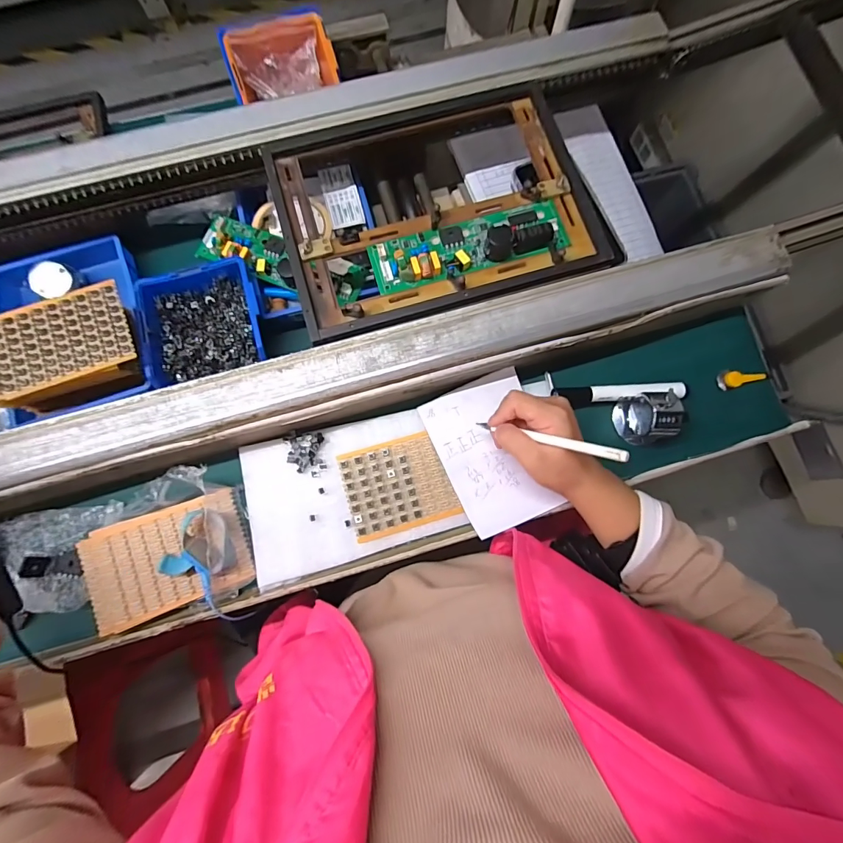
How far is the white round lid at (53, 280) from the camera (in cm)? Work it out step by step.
Edge pixels: (27, 280), (74, 280)
True size parallel to the image plane ~ 5.3 cm
Size in the image = 74 - 27 = 47 px
Focal length ~ 410 px
Depth = focal length * true size / size in the image = 410 * 5.3 / 47 = 46.2 cm
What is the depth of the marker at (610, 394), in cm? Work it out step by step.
Edge pixels: (551, 395), (686, 387)
True size parallel to the image plane ~ 13.4 cm
Size in the image = sqrt((686 - 551)**2 + (395 - 387)**2) = 135 px
Depth = focal length * true size / size in the image = 410 * 13.4 / 135 = 40.7 cm
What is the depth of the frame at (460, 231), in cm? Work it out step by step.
Edge pixels: (286, 249), (578, 169)
True size parallel to the image plane ~ 30.3 cm
Size in the image = sqrt((578 - 286)**2 + (249 - 169)**2) = 303 px
Depth = focal length * true size / size in the image = 410 * 30.3 / 303 = 41.0 cm
